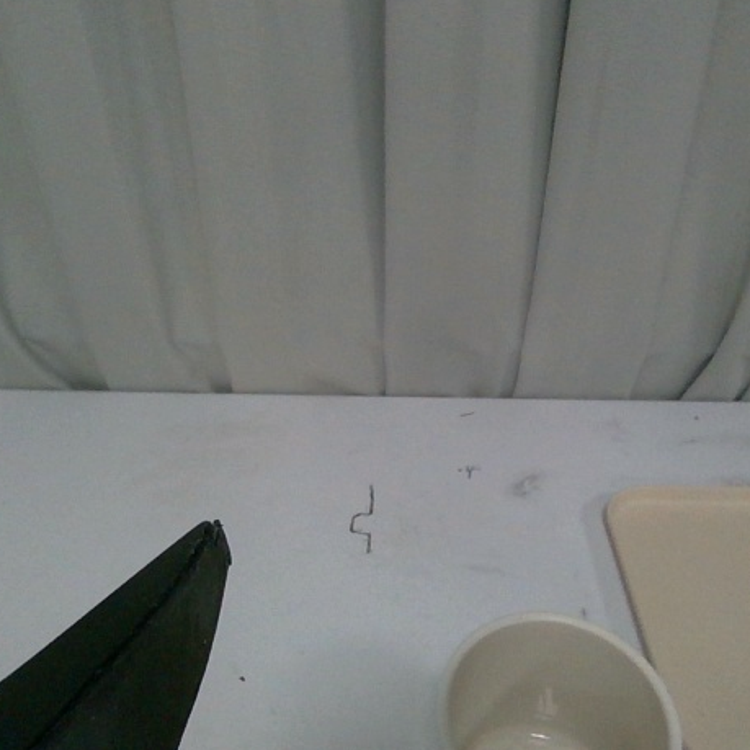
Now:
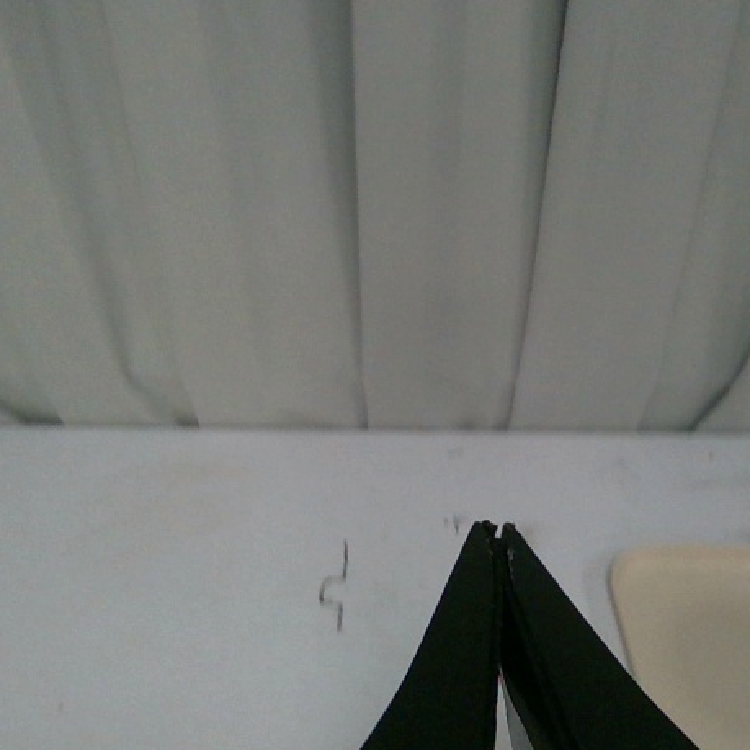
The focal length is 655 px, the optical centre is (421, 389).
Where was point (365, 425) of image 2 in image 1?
[384, 393]
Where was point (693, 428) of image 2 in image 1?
[681, 396]
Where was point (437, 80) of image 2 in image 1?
[456, 79]
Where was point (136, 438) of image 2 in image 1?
[177, 402]
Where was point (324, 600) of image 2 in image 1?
[354, 531]
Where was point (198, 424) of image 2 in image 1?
[232, 389]
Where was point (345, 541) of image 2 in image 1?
[371, 485]
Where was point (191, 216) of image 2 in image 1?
[239, 196]
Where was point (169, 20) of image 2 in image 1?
[229, 26]
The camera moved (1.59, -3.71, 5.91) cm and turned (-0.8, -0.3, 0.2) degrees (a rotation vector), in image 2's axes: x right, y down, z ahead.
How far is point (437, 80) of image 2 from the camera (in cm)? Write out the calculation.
Match in image 1: (456, 79)
Lens distortion: small
With the camera's turn undone = (456, 79) rotated by (0.8, 0.3, -0.2) degrees = (459, 68)
Parallax in x = 459 - 437 = 22 px
Pixels from centre = 459 - 421 = 38 px
Depth = (focal length · move right - pixels from centre · move ahead) / parallax = (655 · 1.59 - 38 · 5.91) / 22 = (1041.45 - 224.58) / 22 = 816.87 / 22 = 37.1 cm
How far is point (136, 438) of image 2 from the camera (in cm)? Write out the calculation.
Match in image 1: (177, 402)
Lens distortion: small
With the camera's turn undone = (177, 402) rotated by (0.8, 0.3, -0.2) degrees = (181, 394)
Parallax in x = 181 - 136 = 45 px
Pixels from centre = 181 - 421 = -240 px
Depth = (focal length · move right - pixels from centre · move ahead) / parallax = (655 · 1.59 - (-240) · 5.91) / 45 = (1041.45 - (-1418.4)) / 45 = 2459.85 / 45 = 54.7 cm
